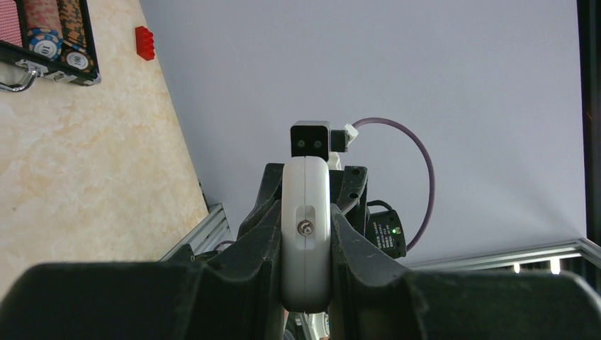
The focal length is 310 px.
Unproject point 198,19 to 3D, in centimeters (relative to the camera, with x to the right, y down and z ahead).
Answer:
(-26.4, -37.0, 74.7)

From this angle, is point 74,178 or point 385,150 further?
point 385,150

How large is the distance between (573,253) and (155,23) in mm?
1209

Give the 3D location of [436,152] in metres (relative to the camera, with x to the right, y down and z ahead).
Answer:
(0.328, -0.044, 0.765)

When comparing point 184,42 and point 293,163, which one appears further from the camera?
point 184,42

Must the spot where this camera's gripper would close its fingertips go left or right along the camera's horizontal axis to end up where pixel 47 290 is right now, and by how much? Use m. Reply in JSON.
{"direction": "left", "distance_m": 0.028}

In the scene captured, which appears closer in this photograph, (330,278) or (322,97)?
(330,278)

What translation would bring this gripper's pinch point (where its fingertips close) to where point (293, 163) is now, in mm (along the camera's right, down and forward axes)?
(-4, -22, -37)

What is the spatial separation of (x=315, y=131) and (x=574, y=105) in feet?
2.399

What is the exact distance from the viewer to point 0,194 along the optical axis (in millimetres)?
352

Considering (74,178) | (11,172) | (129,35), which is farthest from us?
(129,35)

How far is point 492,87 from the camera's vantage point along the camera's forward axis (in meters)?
0.712

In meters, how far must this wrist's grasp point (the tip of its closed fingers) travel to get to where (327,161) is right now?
0.179

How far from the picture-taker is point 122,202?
0.528 m

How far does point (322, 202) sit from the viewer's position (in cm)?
10.7

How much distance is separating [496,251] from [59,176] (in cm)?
96.6

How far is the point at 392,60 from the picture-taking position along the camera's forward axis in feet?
2.367

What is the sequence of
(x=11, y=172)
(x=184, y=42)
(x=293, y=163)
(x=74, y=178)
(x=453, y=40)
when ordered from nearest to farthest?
(x=293, y=163) → (x=11, y=172) → (x=74, y=178) → (x=453, y=40) → (x=184, y=42)

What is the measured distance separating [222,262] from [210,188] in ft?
2.698

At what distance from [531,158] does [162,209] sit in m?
0.865

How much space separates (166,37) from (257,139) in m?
0.340

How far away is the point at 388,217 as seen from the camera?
352 mm

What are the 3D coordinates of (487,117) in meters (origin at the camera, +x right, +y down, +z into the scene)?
(0.437, -0.125, 0.730)

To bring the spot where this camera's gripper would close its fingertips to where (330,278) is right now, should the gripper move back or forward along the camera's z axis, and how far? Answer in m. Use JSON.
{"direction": "back", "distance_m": 0.048}

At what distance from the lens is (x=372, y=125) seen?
0.765 metres

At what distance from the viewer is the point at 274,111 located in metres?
0.782

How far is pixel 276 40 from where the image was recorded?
0.739 m
